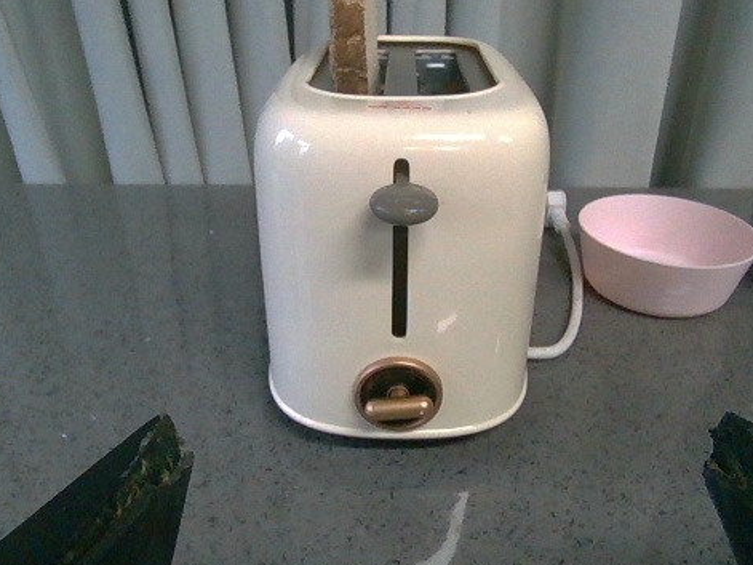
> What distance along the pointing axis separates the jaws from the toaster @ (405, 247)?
The toaster @ (405, 247): 0.143 m.
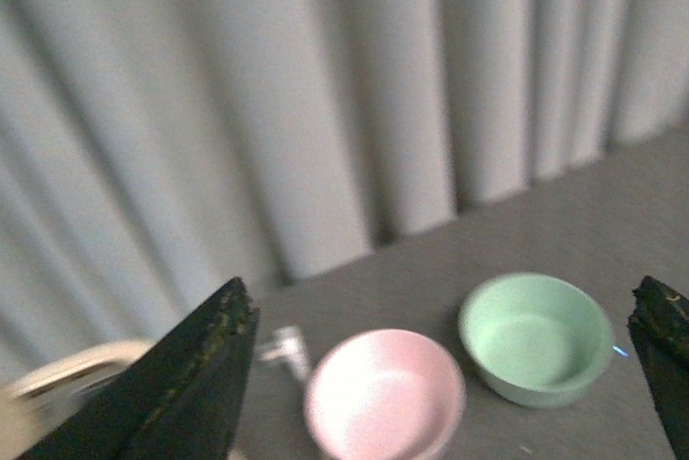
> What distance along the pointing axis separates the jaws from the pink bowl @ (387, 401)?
The pink bowl @ (387, 401): 0.210 m.
